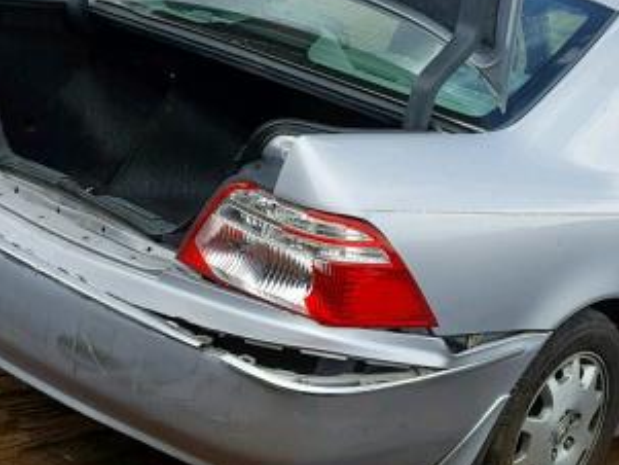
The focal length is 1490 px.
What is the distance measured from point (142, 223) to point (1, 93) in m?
1.06

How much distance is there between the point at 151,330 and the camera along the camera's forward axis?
3.29m

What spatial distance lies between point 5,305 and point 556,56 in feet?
5.27

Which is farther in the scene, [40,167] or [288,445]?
[40,167]

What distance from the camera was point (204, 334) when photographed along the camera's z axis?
325 centimetres

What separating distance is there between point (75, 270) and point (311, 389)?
0.64m

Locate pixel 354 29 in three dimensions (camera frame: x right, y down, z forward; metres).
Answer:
(0.13, -0.57, 4.23)

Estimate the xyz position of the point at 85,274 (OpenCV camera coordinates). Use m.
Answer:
(-0.51, 0.10, 3.43)

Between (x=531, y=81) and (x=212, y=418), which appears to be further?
(x=531, y=81)

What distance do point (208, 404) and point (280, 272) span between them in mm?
326

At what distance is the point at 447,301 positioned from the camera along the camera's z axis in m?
3.42

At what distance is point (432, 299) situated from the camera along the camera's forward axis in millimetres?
3381

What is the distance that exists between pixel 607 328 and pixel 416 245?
36.1 inches

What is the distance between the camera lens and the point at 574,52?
405 centimetres

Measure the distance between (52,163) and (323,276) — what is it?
5.07ft

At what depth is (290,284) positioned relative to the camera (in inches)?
128

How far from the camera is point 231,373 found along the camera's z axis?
10.5 ft

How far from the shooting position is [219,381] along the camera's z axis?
322 centimetres

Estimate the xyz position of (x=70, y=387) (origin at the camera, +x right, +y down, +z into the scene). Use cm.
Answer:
(-56, 36, 351)

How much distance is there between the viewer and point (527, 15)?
4252 mm
